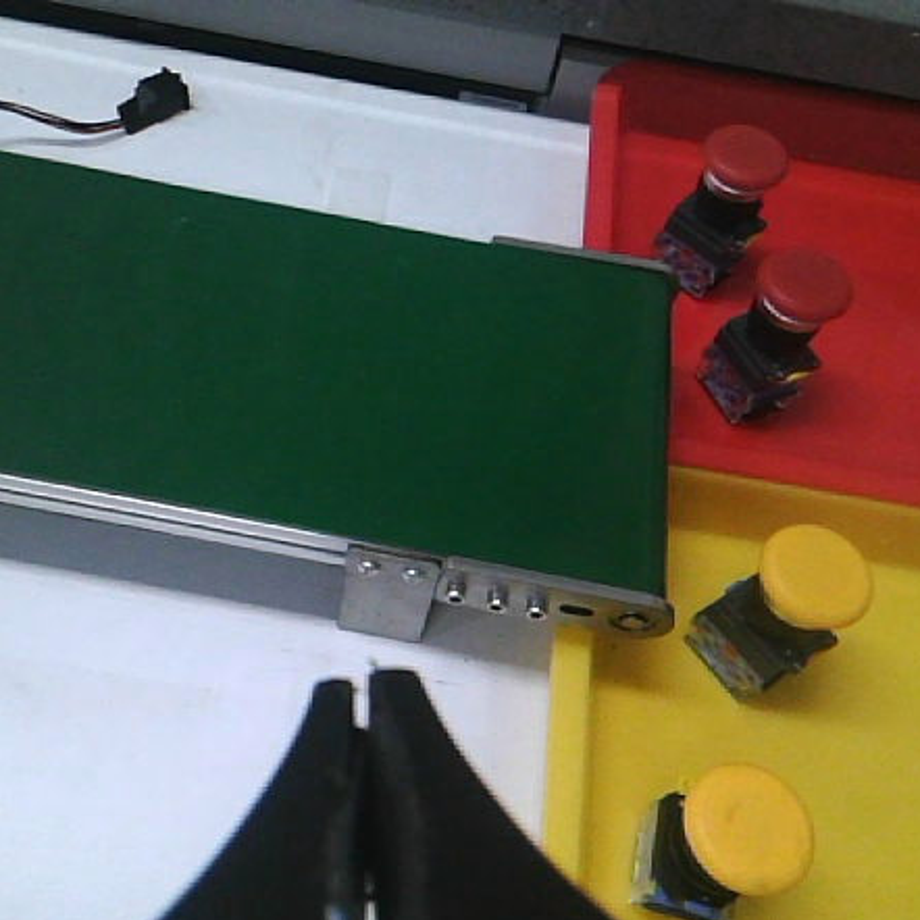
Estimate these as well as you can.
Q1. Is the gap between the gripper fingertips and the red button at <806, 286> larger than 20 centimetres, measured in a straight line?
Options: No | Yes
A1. Yes

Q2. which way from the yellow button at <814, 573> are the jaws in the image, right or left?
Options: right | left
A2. left

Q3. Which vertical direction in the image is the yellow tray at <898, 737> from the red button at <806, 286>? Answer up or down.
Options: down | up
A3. down

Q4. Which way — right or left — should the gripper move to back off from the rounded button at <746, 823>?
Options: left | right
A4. left

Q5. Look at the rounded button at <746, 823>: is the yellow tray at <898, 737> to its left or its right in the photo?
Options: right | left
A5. right

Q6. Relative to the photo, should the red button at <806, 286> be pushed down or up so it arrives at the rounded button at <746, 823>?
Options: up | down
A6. down

